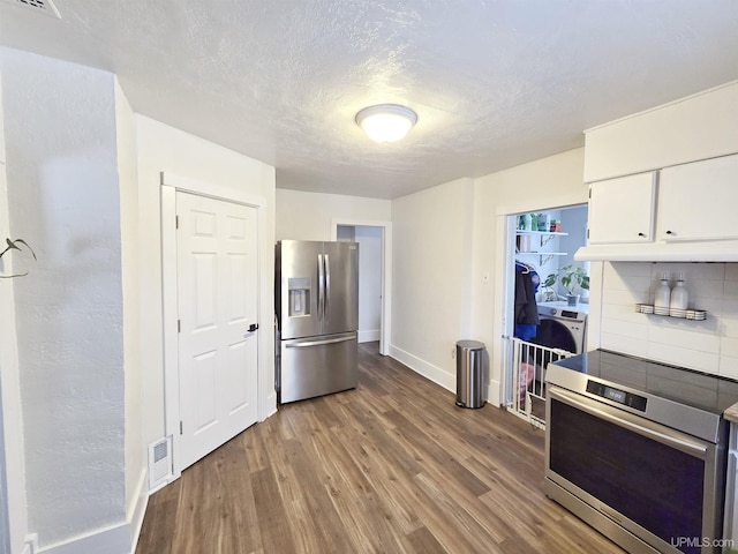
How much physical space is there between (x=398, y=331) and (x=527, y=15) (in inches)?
154

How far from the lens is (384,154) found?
8.52 feet

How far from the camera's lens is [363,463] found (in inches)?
92.0

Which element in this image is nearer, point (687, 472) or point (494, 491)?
point (687, 472)

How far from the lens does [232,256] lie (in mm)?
2566

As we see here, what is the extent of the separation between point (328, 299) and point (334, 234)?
47.2 inches

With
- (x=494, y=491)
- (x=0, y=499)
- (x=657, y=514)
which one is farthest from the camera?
(x=494, y=491)

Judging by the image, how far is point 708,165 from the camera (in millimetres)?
1548

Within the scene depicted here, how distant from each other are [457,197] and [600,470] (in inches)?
103

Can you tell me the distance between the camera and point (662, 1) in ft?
3.36

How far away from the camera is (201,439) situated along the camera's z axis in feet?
7.70

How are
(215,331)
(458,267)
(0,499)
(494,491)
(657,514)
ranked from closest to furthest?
1. (0,499)
2. (657,514)
3. (494,491)
4. (215,331)
5. (458,267)

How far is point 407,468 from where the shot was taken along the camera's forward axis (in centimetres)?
228

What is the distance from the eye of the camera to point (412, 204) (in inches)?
166

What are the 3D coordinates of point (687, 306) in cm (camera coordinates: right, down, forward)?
(186, 17, 182)

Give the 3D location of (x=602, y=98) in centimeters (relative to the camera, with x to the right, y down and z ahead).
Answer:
(123, -94, 164)

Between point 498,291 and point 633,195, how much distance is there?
58.6 inches

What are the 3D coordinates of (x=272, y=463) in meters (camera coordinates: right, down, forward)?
(-0.72, 1.39, 2.33)

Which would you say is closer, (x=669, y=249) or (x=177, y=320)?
(x=669, y=249)

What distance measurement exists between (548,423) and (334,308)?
86.2 inches

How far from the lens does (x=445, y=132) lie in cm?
212

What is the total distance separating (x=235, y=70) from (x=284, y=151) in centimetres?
110

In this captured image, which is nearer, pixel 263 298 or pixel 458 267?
pixel 263 298
